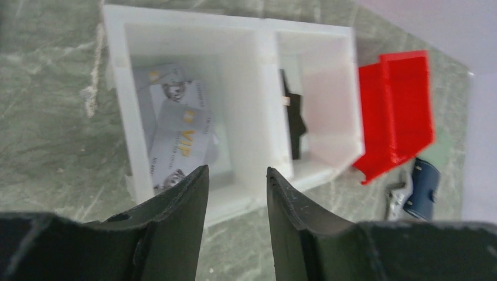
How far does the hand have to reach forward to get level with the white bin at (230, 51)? 14.2 cm.
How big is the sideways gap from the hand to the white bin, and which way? 1.2 cm to the left.
